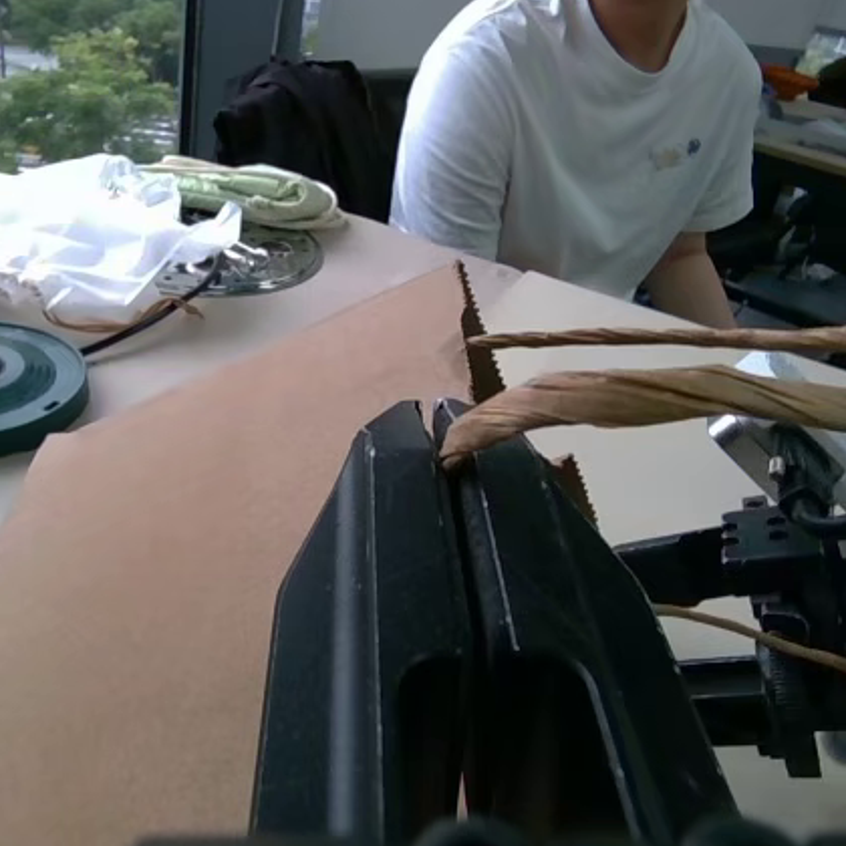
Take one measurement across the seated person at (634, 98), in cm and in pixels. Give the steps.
Actual size ≈ 39.3 cm
Endpoints: (420, 67), (758, 116)
Apparent size = √((758 − 420)² + (116 − 67)²) = 342 px
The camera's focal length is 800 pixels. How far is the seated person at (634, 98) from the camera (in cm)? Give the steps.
Distance = focal length × actual size / apparent size = 800 × 39.3 / 342 = 91.9 cm
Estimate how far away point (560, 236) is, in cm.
87.1
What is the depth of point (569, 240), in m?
0.874
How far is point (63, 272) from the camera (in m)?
0.510
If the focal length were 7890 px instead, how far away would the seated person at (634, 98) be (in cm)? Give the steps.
Distance = focal length × actual size / apparent size = 7890 × 39.3 / 342 = 906.7 cm
